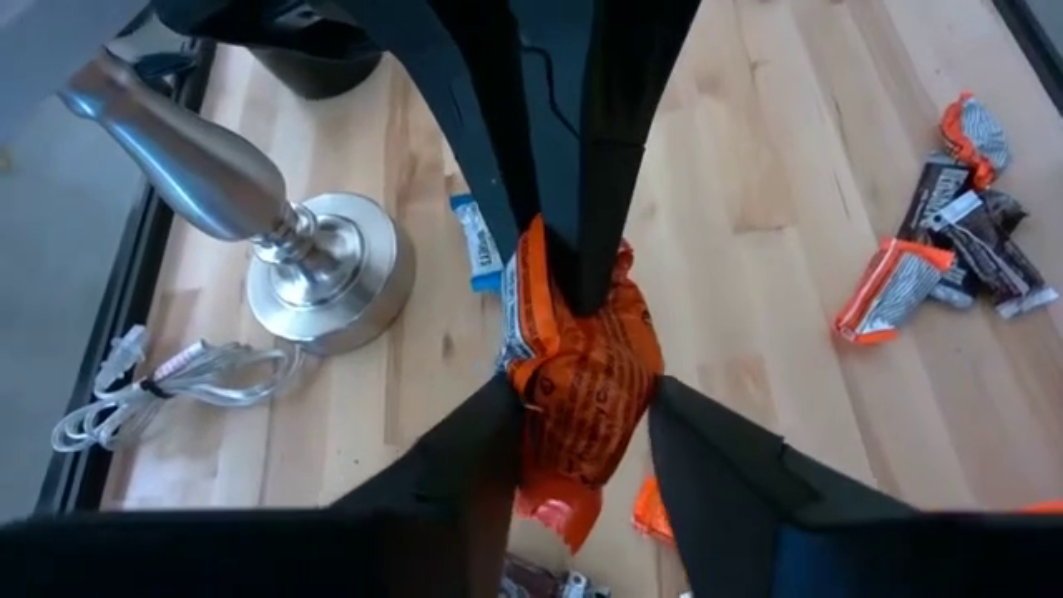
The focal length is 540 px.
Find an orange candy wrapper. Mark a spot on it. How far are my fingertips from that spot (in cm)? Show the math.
Where the fingertips would meet: pixel (586, 398), depth ≈ 11.0 cm
Orange candy wrapper: pixel (582, 362), depth ≈ 9.6 cm
Forward = object depth - fingertip depth = 9.6 - 11.0 = -1.4 cm
Right of the fingertips ≈ -0.2 cm
Down from the fingertips ≈ -0.9 cm
Total distance = sqrt(forward^2 + right^2 + down^2) = sqrt((-1.4)^2 + (-0.2)^2 + (-0.9)^2) = 1.7 cm
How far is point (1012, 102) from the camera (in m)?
0.379
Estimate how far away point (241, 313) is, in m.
0.444
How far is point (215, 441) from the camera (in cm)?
40.4
